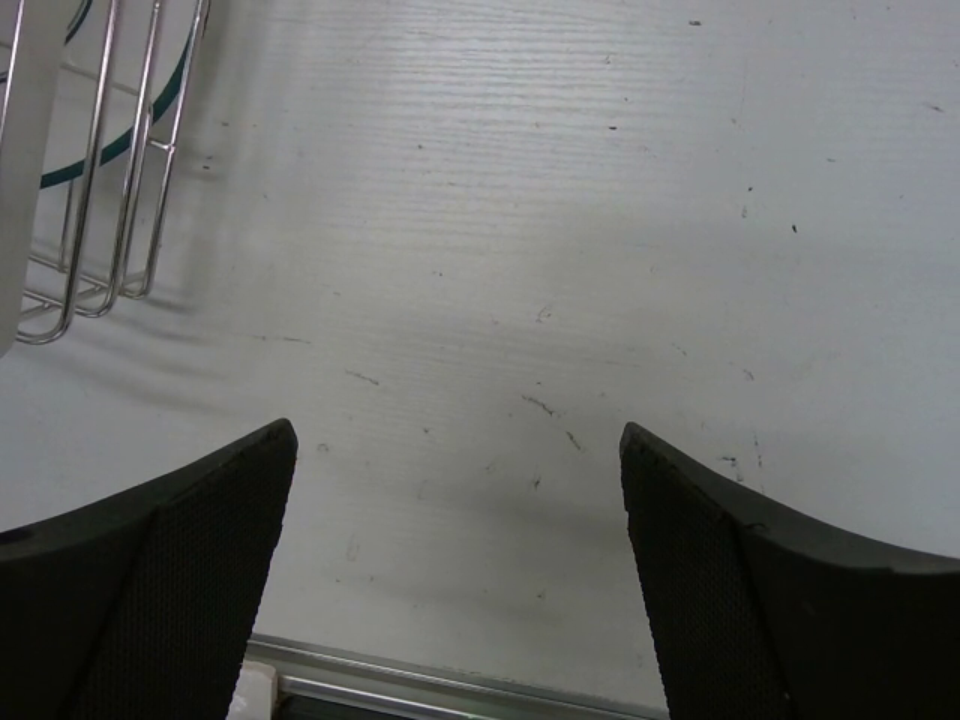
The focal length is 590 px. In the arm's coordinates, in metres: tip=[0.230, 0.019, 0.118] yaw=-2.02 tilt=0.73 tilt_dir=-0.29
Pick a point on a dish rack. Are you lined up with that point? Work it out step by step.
Dish rack: at (35, 89)
Spot straight below the gripper: (501, 365)
Error right in the image ≈ -0.124 m
Error up in the image ≈ 0.090 m
Image right, in the arm's axes = (cos(yaw), sin(yaw)) = (cos(-2.02), sin(-2.02)) = (-0.434, -0.901)
Image up, in the arm's axes = (-sin(yaw), cos(yaw)) = (0.901, -0.434)
Move = error right × image right + error up × image up = -0.124 × (-0.434, -0.901) + 0.090 × (0.901, -0.434) = (0.135, 0.073) m
New position = tip + move = (0.230, 0.019) + (0.135, 0.073) = (0.365, 0.092) m
Length of the move = √(0.135² + 0.073²) = 0.153 m
Lined up (within 0.02 m)? 0.153 ≥ 0.02, so no
